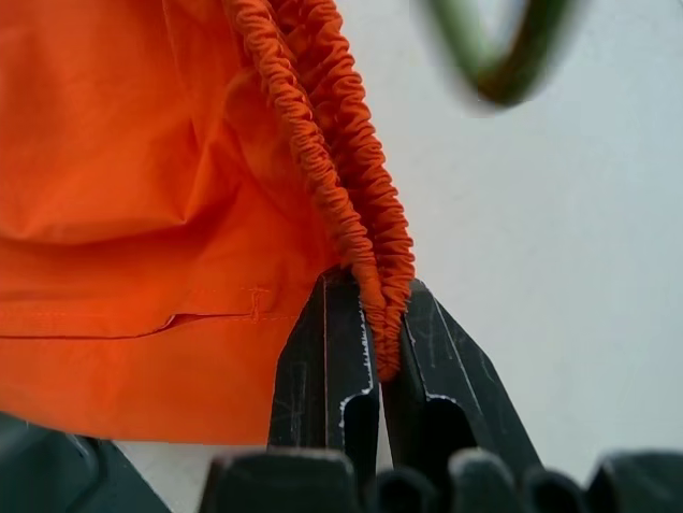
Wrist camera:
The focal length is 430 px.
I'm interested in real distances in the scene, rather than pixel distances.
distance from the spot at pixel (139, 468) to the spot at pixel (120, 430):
1.6 cm
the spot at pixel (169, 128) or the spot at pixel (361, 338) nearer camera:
the spot at pixel (361, 338)
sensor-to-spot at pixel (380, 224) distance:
7.5 cm
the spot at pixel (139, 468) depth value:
12.8 cm
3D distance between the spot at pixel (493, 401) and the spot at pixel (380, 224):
3.4 cm
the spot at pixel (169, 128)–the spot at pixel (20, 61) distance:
4.9 cm
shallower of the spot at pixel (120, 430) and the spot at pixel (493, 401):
the spot at pixel (493, 401)
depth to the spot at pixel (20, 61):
12.1 cm
